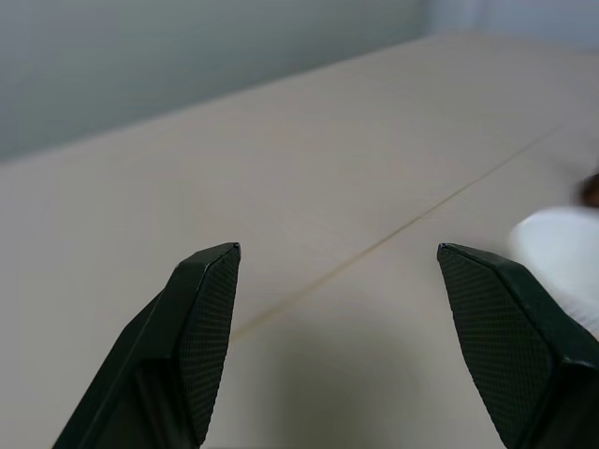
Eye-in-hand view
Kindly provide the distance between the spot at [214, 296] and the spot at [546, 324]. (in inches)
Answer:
Approximately 2.5 inches.
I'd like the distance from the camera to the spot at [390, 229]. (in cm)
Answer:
Approximately 35.9 centimetres.
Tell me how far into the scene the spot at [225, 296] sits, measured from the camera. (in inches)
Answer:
Approximately 3.4 inches.
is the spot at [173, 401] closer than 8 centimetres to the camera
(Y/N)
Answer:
Y.
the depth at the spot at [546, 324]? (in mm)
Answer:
Approximately 62 millimetres.
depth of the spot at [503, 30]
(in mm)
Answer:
Approximately 901 millimetres.
